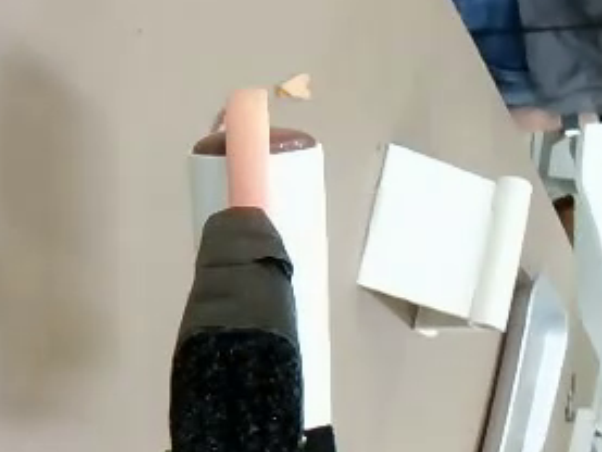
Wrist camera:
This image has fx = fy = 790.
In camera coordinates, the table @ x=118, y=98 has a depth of 314 mm.
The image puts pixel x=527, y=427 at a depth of 1100 mm.
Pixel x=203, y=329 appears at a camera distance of 106 mm.
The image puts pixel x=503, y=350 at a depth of 906 mm.
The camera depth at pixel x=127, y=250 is 328 mm.
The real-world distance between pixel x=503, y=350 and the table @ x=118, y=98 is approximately 698 mm.
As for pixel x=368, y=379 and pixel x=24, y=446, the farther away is pixel x=368, y=379.
